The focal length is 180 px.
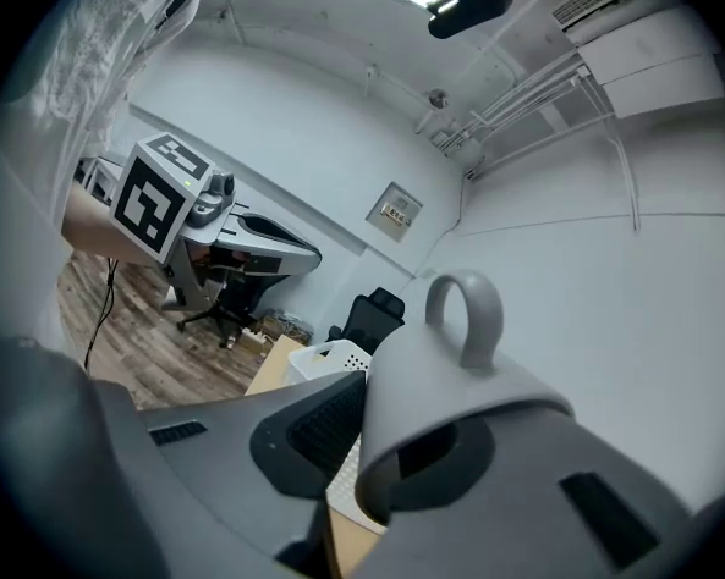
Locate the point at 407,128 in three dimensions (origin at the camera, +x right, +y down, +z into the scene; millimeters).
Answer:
(508, -1873, 1699)

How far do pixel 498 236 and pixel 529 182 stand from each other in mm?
593

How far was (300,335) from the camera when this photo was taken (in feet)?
5.765

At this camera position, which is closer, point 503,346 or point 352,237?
point 503,346

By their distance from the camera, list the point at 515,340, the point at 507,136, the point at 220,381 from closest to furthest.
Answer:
the point at 515,340, the point at 220,381, the point at 507,136

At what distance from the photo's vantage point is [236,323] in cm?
154.6

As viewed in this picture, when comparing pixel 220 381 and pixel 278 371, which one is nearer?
pixel 278 371

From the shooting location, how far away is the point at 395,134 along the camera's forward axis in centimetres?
168.8

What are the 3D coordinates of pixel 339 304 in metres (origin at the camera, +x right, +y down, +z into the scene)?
(-0.245, 0.161, 1.937)

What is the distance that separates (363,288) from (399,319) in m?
0.558

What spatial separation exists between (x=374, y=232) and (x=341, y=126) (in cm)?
122.9

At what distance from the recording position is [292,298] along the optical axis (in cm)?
185.3

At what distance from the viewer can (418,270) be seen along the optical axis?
198.4 centimetres

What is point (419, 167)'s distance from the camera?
5.917ft

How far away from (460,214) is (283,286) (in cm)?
216.6

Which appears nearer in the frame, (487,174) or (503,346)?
(503,346)

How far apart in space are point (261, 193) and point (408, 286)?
182.6cm

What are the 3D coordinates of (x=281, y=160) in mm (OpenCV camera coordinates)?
(-821, -1284, 1551)

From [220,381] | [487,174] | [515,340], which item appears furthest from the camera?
[487,174]

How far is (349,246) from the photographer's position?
73.14 inches

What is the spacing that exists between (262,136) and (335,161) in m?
0.841

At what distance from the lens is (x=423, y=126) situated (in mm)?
1605

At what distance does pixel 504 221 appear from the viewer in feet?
4.096
